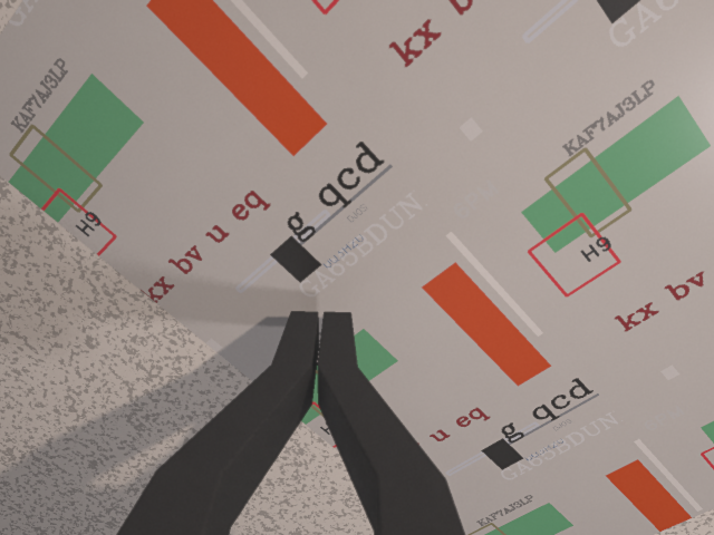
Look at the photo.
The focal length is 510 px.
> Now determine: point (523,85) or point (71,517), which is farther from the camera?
Point (71,517)
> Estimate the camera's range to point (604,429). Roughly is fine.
About 20 cm
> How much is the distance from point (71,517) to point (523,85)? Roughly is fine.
About 26 cm
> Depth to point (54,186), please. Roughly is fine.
About 16 cm
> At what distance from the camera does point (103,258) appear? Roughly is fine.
About 17 cm
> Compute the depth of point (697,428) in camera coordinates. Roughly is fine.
About 20 cm
